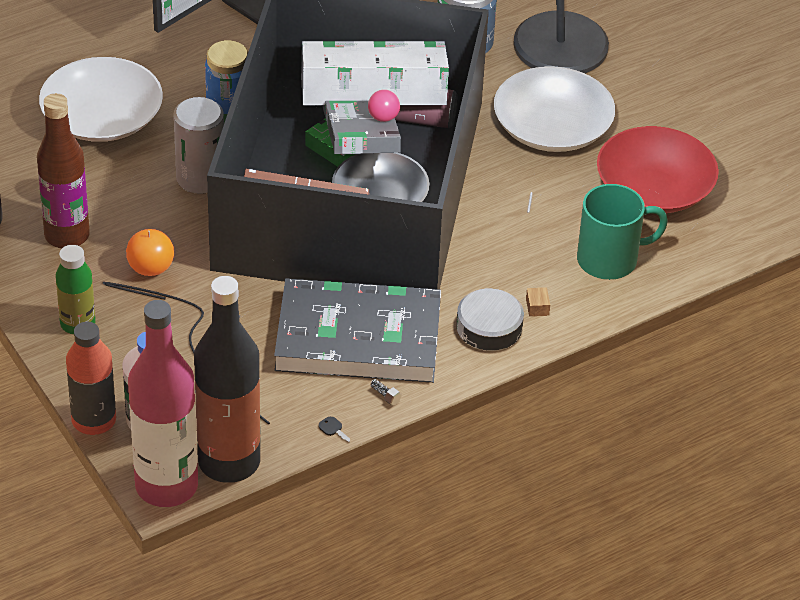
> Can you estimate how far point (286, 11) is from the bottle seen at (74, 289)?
Roughly 56 centimeters
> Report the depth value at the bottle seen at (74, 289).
Roughly 310 centimeters
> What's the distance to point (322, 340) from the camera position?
Roughly 313 centimeters
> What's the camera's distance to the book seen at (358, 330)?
Roughly 314 centimeters
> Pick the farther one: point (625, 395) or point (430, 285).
Point (625, 395)
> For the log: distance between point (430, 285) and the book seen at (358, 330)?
Roughly 12 centimeters
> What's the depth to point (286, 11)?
Roughly 343 centimeters
